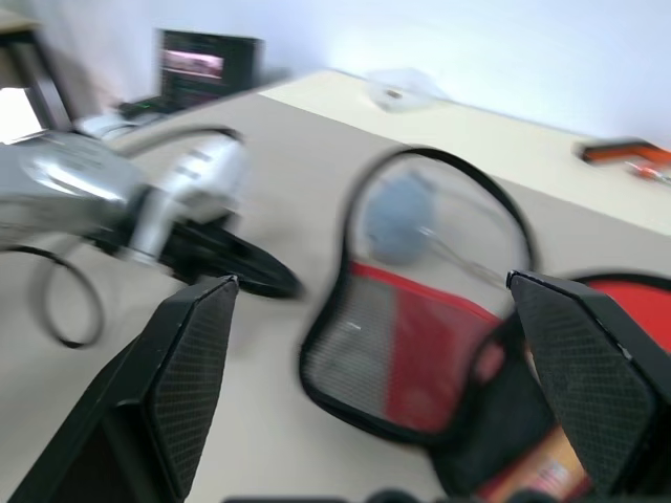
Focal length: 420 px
<question>closer to camera: the small grey round pouch at (404, 215) or the point at (86, 351)? Answer in a sentence.</question>
<answer>Depth-wise, of the small grey round pouch at (404, 215) and the point at (86, 351), the nearer is the point at (86, 351).</answer>
<question>Check: the point at (172, 366) nearer than 10 cm to camera?</question>
<answer>yes</answer>
<question>Estimate, in the real 3D scene, the distance from the point at (149, 379) to the small grey round pouch at (404, 215). Answer in a sentence.</question>
<answer>As the crow flies, the point at (149, 379) to the small grey round pouch at (404, 215) is 32.9 cm.</answer>
<question>Need depth of the point at (149, 379) from the camera. Answer in a sentence.</question>
<answer>The range from the camera to the point at (149, 379) is 6.2 cm.</answer>
<question>Looking at this photo, what's the depth of the point at (186, 452)? Answer in a sentence.</question>
<answer>From the viewpoint of this photo, the point at (186, 452) is 7.1 cm away.</answer>
